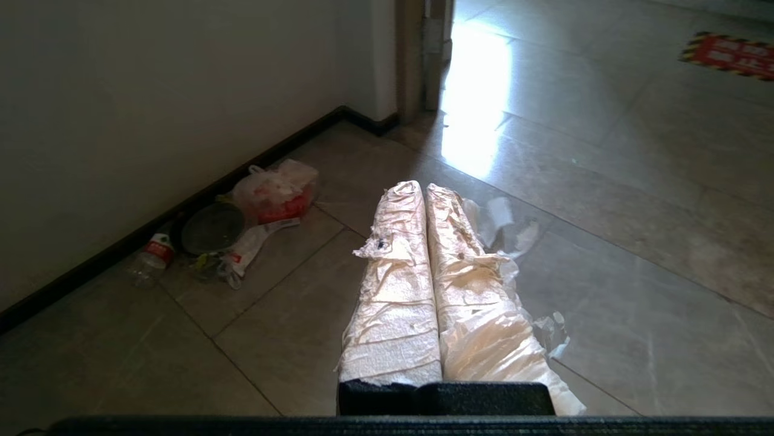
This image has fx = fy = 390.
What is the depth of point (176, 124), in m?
0.92
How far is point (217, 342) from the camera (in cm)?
79.9
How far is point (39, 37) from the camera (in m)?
0.67
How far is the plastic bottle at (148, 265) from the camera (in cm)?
85.8
